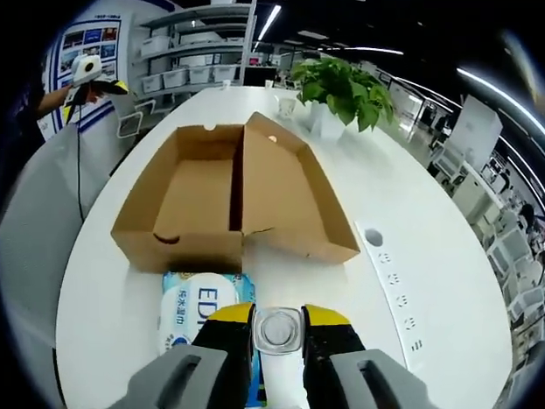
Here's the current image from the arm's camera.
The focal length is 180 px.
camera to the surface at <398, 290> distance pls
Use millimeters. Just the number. 226
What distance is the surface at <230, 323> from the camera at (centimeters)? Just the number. 7.2
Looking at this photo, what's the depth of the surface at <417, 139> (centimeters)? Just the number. 380.2
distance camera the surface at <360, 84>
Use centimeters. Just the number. 42.5
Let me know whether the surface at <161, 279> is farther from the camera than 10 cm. yep
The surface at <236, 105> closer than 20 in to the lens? nope
